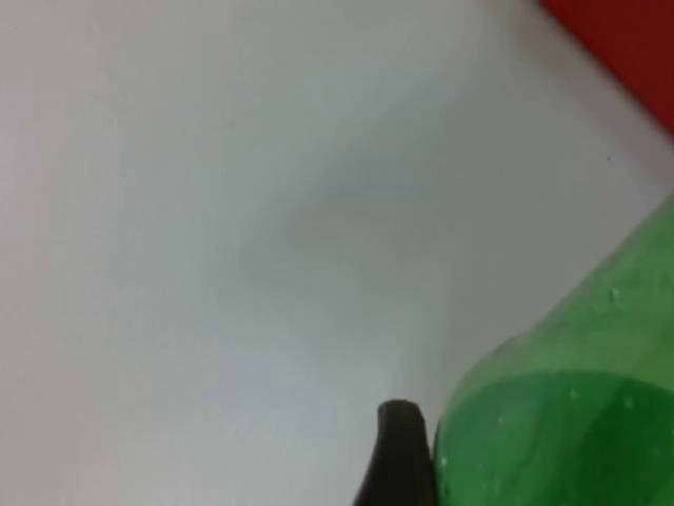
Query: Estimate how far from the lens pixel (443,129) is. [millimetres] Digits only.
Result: 209
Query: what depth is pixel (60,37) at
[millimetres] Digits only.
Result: 204
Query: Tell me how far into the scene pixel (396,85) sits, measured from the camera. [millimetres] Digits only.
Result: 208
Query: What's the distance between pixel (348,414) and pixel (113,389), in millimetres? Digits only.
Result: 77
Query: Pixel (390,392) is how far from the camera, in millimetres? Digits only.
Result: 213
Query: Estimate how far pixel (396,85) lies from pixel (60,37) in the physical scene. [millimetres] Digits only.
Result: 107
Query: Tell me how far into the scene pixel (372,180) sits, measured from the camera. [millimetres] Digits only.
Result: 209
